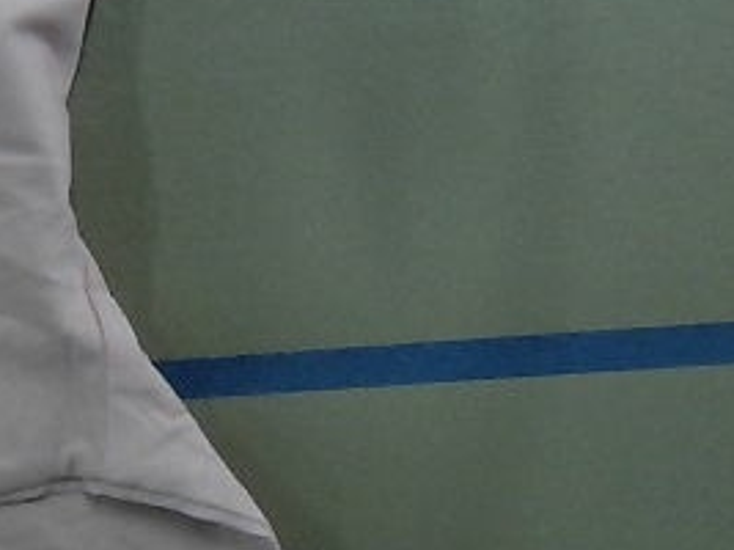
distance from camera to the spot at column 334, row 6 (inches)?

11.7

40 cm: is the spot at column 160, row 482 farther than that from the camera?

no

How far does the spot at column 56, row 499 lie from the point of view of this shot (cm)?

30.2

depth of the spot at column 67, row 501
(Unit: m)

0.302

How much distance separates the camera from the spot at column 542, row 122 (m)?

0.298

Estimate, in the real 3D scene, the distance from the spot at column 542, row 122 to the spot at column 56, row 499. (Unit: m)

0.145

